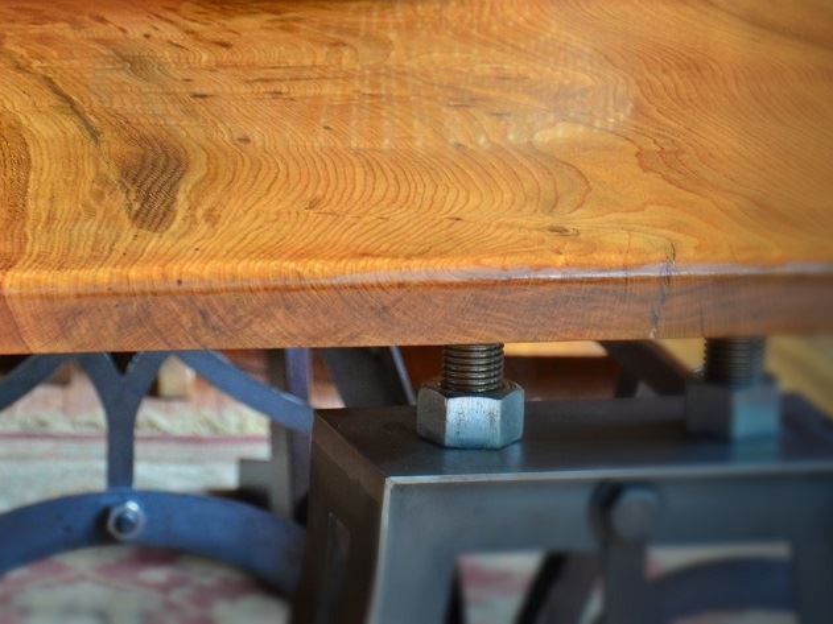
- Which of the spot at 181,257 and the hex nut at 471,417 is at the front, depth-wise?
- I'd say the spot at 181,257.
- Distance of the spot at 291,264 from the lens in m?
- Roughly 1.39 m.
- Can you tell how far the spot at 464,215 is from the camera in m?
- Roughly 1.45 m from the viewpoint.
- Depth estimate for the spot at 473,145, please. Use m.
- Its depth is about 1.54 m.
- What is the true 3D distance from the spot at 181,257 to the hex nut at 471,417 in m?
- About 0.36 m apart.
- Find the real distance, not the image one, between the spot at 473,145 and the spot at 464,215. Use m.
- About 0.10 m.
